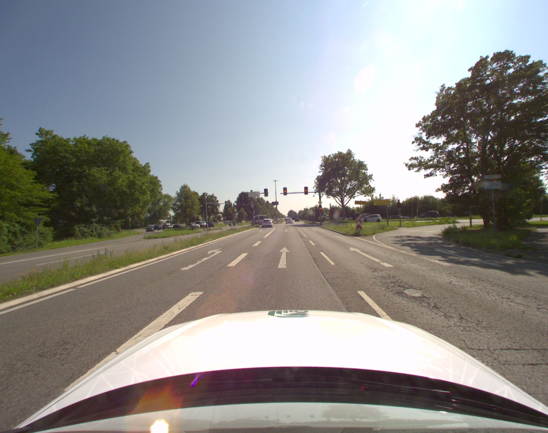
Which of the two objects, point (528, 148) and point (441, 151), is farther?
point (441, 151)

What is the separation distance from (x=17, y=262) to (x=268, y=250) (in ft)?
43.1

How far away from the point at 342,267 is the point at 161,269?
580 cm

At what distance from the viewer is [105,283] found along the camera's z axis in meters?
6.47

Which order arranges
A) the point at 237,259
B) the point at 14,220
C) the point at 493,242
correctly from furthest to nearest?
the point at 14,220
the point at 493,242
the point at 237,259

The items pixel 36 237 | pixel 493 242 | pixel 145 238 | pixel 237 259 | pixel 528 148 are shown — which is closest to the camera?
pixel 237 259

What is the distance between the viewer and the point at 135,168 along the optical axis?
45.6 m

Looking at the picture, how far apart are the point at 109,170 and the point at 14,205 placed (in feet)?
62.2

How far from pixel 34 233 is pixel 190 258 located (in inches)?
868

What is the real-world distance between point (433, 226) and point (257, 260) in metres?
27.7

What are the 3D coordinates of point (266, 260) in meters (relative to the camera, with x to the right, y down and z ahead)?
(-0.26, 1.63, 9.26)

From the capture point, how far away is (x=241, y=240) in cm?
1831

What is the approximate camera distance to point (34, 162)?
116 ft

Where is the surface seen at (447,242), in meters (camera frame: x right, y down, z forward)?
(10.08, 1.47, 13.88)

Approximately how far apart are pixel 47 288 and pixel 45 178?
3907 cm

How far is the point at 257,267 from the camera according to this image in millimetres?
7964

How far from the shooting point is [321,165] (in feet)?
188

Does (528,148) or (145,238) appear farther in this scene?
(145,238)

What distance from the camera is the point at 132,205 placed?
4214 cm

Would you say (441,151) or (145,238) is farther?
(145,238)

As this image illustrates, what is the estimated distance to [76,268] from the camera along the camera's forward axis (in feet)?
26.1

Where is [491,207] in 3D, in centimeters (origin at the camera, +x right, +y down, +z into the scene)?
(1590, -66, 1739)

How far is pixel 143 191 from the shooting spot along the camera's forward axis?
4281 cm
